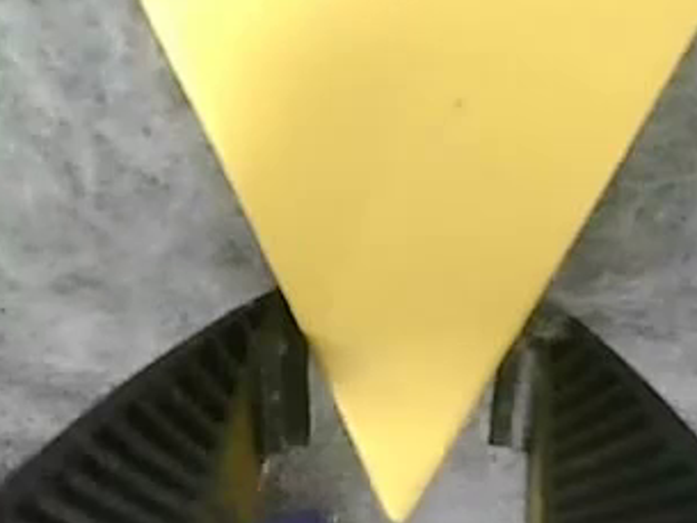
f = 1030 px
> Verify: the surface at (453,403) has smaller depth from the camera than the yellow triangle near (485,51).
No
